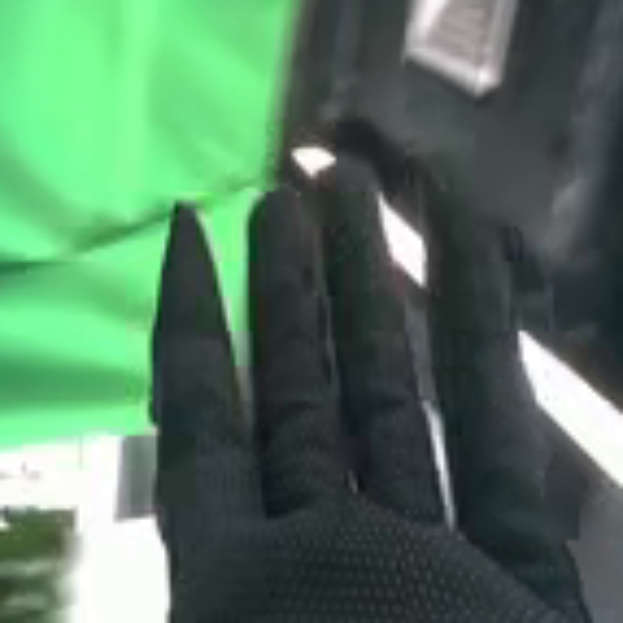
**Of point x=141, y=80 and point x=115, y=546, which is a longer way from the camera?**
Point x=115, y=546.

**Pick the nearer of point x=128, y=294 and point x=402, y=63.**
Point x=128, y=294.

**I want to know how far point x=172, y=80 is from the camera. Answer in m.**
1.16 metres.

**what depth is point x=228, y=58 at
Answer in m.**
1.22 metres.

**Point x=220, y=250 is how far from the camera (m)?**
1.28 metres.

